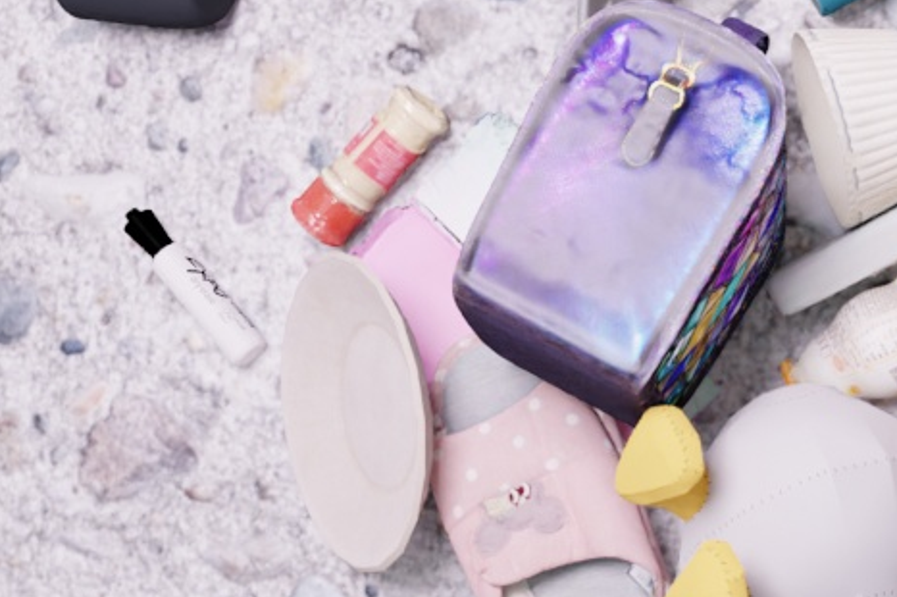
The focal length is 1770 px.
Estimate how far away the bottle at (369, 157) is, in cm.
109.7
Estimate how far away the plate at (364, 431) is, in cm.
104.9
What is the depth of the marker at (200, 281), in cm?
112.8
